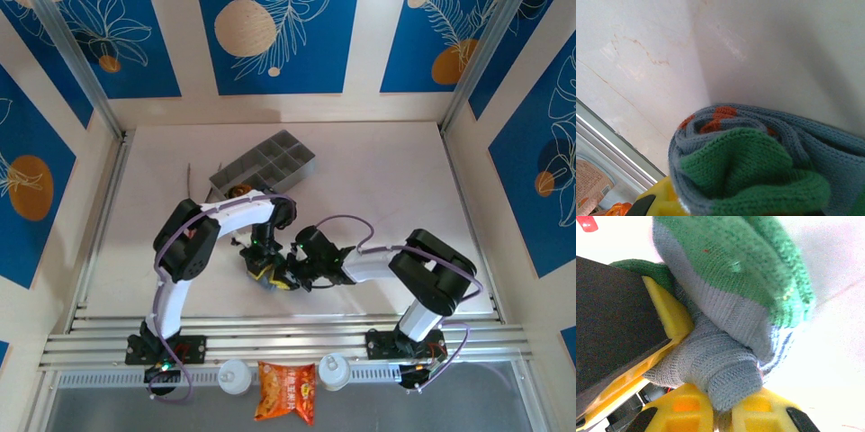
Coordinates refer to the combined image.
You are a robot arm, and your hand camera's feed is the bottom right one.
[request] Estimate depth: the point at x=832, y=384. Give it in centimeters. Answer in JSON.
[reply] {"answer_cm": 6.7}
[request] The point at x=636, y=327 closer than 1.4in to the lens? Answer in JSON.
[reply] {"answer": false}
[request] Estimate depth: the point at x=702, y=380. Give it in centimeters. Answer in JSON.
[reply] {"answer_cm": 6.7}
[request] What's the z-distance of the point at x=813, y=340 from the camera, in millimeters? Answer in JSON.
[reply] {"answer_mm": 64}
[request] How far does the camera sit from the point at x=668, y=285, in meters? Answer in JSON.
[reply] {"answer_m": 0.090}
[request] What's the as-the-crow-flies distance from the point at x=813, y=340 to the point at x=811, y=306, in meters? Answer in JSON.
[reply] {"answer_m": 0.014}
